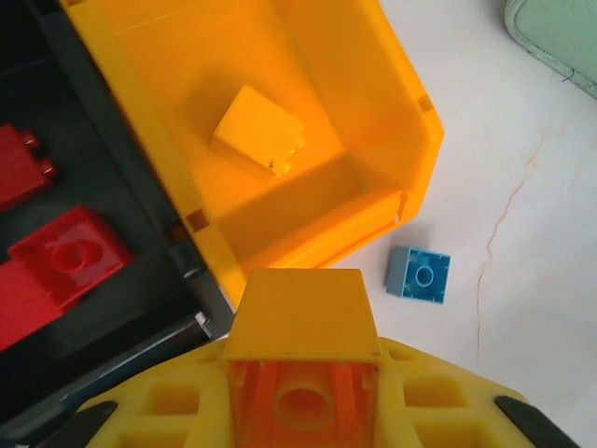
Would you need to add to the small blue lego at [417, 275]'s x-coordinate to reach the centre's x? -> no
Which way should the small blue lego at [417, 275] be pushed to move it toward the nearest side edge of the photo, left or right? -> right
